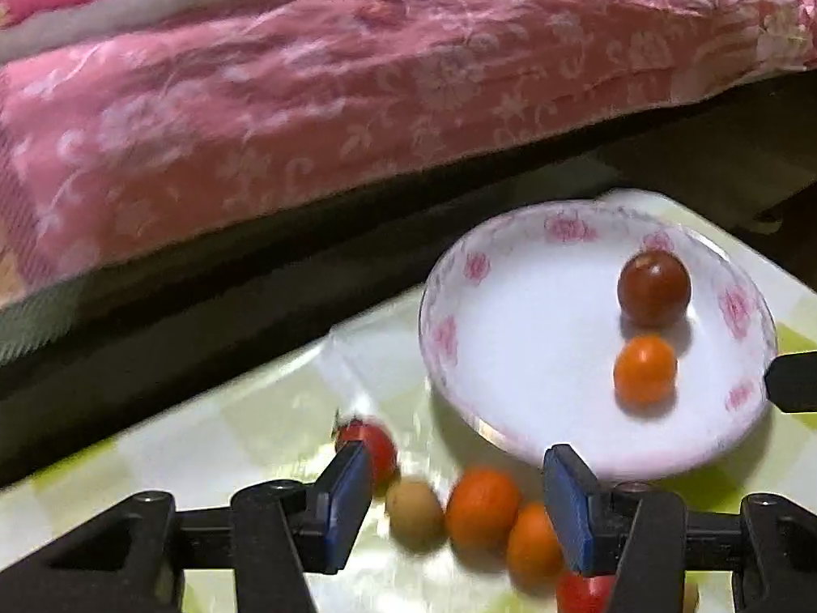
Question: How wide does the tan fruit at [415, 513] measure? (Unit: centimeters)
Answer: Somewhere near 2 cm.

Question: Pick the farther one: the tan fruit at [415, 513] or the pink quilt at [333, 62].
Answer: The pink quilt is further away.

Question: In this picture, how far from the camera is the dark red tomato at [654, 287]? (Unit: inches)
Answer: It's about 12 in away.

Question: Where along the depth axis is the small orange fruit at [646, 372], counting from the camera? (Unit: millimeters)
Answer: I'd say 279 mm.

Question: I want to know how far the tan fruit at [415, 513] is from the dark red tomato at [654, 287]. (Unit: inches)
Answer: 6 in or so.

